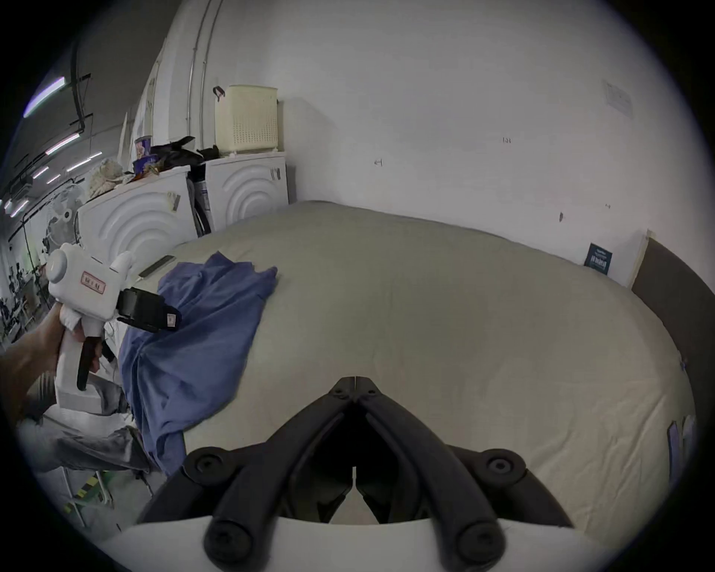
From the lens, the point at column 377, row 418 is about 7 centimeters away.
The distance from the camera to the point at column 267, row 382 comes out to 24 centimeters.
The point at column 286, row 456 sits 5 centimeters from the camera.
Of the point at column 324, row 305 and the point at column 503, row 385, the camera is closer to the point at column 503, row 385.
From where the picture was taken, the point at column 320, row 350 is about 29 centimeters away.
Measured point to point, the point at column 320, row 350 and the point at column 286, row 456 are 25 centimeters apart.
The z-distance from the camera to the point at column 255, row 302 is 37 centimeters.
